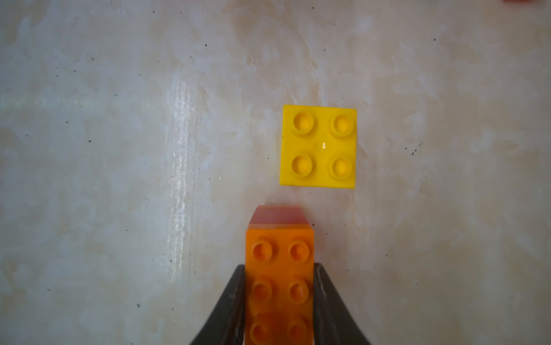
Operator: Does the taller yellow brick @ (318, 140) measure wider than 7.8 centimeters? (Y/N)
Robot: N
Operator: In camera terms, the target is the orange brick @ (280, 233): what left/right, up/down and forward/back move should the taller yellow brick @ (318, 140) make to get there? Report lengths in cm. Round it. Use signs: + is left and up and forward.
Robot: (2, -4, 0)
